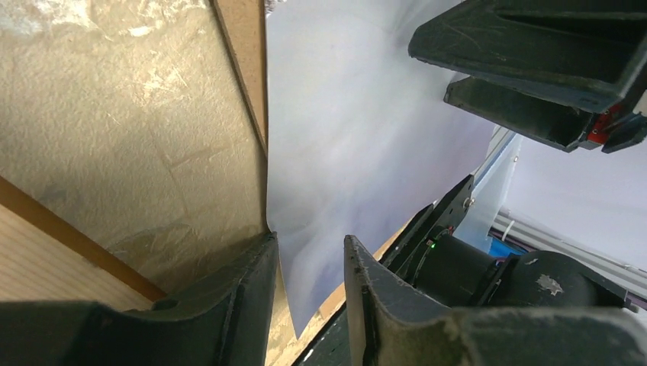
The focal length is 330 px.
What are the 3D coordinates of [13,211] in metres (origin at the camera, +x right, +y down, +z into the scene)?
(-0.061, 0.005, 0.062)

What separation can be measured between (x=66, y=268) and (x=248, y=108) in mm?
69

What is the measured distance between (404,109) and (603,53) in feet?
0.32

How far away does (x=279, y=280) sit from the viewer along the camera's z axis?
17.0 centimetres

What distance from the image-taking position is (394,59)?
165 millimetres

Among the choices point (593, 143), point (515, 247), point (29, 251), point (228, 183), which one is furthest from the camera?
point (515, 247)

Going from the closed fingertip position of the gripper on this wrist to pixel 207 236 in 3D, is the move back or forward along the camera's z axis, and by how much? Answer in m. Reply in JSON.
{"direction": "back", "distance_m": 0.024}

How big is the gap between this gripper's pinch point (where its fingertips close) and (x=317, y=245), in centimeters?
3.1

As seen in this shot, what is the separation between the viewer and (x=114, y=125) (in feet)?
0.28

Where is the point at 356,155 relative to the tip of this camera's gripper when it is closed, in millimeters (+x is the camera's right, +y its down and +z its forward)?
(23, -40, 24)

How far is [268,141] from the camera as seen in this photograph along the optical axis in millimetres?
124

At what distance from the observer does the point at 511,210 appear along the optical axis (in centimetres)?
60.1

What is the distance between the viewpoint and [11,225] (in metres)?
0.06

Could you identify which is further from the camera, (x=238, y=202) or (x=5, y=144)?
(x=238, y=202)

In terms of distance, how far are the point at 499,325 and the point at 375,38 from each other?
0.457 ft

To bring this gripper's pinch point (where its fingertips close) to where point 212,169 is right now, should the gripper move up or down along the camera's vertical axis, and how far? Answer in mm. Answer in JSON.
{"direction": "up", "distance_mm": 30}

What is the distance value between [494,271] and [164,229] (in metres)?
0.27

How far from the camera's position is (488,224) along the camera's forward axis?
22.56 inches

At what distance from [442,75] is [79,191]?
7.86 inches

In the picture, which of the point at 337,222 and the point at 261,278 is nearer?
the point at 261,278

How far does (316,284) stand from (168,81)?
0.14 m

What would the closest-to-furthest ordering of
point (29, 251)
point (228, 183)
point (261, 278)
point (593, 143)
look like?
point (29, 251), point (261, 278), point (228, 183), point (593, 143)

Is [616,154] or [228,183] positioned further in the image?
[616,154]

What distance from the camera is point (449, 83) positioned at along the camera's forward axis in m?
0.22

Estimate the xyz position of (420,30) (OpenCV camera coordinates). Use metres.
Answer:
(0.040, -0.068, 0.143)

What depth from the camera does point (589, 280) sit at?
24.7 cm

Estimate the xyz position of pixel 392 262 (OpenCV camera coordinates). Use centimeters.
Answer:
(5.7, 6.8, 29.1)
